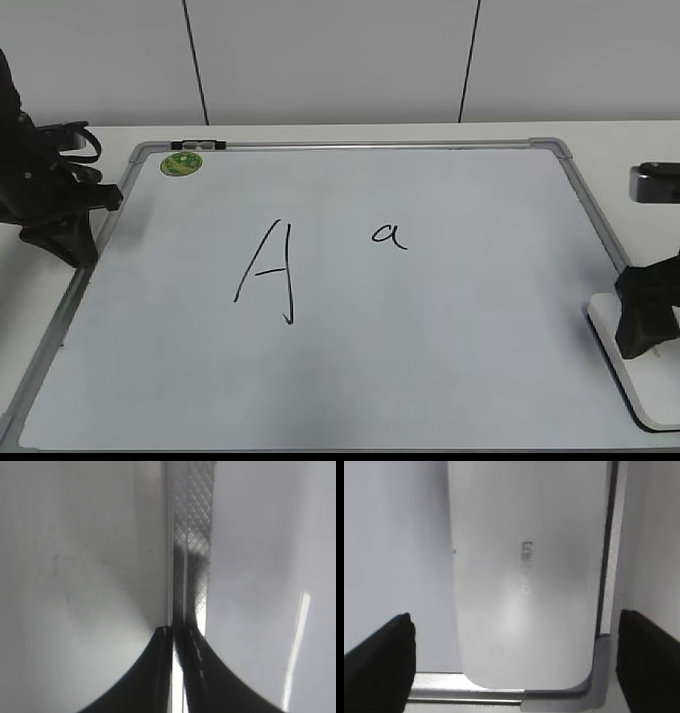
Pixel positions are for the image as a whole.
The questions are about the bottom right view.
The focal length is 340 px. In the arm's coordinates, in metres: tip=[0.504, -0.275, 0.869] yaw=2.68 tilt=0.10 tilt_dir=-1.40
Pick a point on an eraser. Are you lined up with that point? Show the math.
Eraser: pixel (528, 543)
Spot straight below the gripper: (518, 593)
Offset right in the picture ~ 0.004 m
Offset up in the picture ~ 0.023 m
Picture right, in the arm's axes = (cos(yaw), sin(yaw)) = (cos(2.68), sin(2.68)) = (-0.895, 0.445)
Picture up, in the arm's axes = (-sin(yaw), cos(yaw)) = (-0.445, -0.895)
Move = offset right * picture right + offset up * picture up = 0.004 * (-0.895, 0.445) + 0.023 * (-0.445, -0.895) = (-0.014, -0.019) m
Goal = tip + move = (0.504, -0.275) + (-0.014, -0.019) = (0.490, -0.294) m
Distance to move = sqrt((-0.014)**2 + (-0.019)**2) = 0.024 m
Lined up (within 0.02 m)? 0.024 >= 0.02, so no
